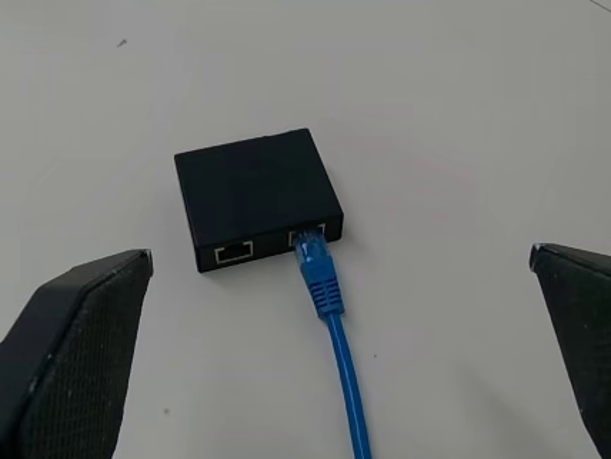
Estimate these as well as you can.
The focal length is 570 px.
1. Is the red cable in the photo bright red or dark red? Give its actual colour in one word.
Blue
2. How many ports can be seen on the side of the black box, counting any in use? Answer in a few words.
Two ports
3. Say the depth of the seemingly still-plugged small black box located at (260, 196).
0.202 meters
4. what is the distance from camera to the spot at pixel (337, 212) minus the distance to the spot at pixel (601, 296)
0.118 meters
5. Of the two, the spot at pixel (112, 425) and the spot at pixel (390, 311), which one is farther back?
the spot at pixel (390, 311)
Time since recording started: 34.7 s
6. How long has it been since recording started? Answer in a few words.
34.7 seconds
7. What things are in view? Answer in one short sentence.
A small black box, a network cable, a pale surface and a pair of dark gripper fingers are in view.
